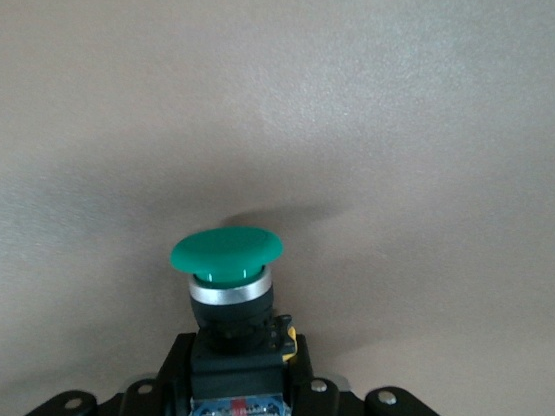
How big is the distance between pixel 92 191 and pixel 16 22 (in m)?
0.068

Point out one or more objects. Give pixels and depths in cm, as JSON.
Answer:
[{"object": "green-capped button", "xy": [226, 257], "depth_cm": 13.2}]

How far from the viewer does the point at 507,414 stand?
0.574ft

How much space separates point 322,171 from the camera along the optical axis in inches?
6.06

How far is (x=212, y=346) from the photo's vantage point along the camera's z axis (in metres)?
0.137

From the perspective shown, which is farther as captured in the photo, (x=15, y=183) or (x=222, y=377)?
(x=15, y=183)

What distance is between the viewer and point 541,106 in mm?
151

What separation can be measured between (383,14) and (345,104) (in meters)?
0.035

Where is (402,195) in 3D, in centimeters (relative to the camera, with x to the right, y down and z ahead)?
(5.0, -0.5, 15.6)

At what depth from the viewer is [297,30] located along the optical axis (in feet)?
0.474

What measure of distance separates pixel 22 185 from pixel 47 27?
0.062 meters

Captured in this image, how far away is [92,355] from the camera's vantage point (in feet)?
0.547

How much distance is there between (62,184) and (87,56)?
0.167 ft

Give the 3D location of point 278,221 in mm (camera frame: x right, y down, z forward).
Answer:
(0, 6, 157)

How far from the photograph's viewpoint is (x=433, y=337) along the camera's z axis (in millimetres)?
168

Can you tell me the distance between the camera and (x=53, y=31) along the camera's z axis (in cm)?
14.3

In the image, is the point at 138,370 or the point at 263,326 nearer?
the point at 263,326
